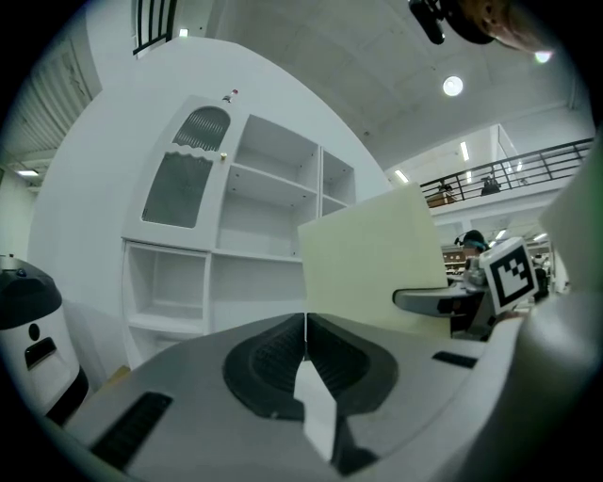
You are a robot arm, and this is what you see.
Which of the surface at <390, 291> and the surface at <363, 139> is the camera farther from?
the surface at <363, 139>
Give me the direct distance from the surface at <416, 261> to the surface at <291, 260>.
about 0.414 metres
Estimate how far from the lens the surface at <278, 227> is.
about 0.781 metres
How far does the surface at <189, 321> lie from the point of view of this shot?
about 0.384 metres
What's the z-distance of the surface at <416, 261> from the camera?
about 0.163 metres
